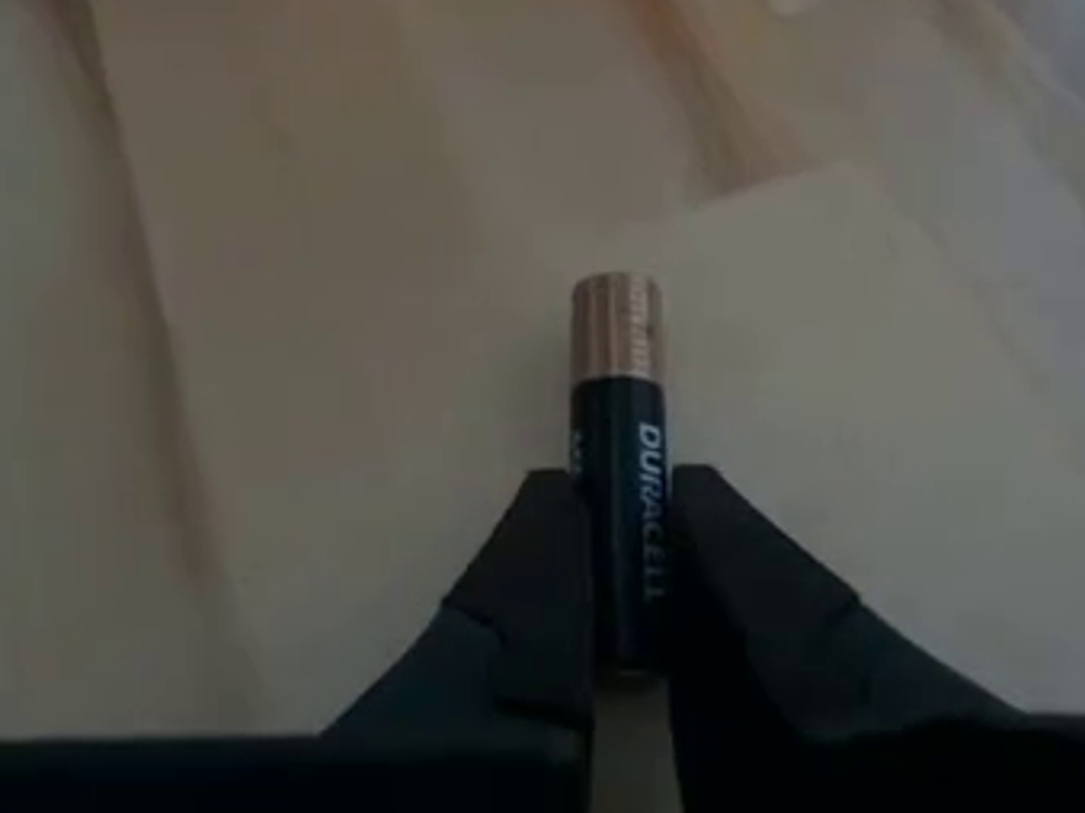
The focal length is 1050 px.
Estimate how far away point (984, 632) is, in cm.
10.7
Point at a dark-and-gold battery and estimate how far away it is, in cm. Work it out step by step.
Position in the image: (616, 302)
Edges: (619, 273), (619, 673)
Apparent size = 673 − 273 = 400 px
Actual size ≈ 4.3 cm
Depth = focal length × actual size ÷ apparent size = 1050 × 4.3 ÷ 400 = 11.3 cm
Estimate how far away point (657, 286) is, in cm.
12.8
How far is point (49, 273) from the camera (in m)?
0.131
